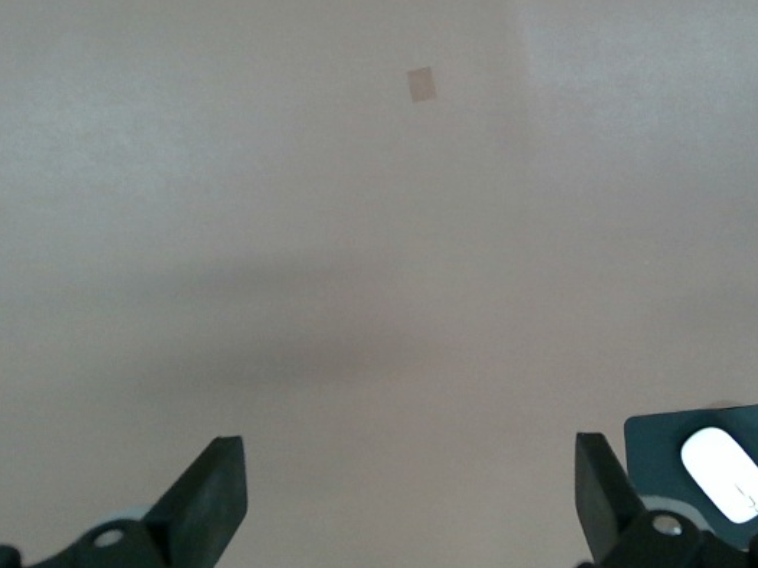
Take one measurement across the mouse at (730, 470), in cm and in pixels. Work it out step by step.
Real size ≈ 5.8 cm
Edge pixels: (703, 492), (748, 456)
Apparent size = √((748 − 703)² + (492 − 456)²) = 58 px
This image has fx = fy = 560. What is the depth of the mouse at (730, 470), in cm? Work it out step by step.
Depth = focal length × real size / apparent size = 560 × 5.8 / 58 = 56.0 cm
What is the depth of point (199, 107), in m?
0.540
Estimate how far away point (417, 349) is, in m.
0.569
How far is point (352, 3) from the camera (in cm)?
52.5
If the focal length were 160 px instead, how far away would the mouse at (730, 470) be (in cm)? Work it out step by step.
Depth = focal length × real size / apparent size = 160 × 5.8 / 58 = 16.0 cm
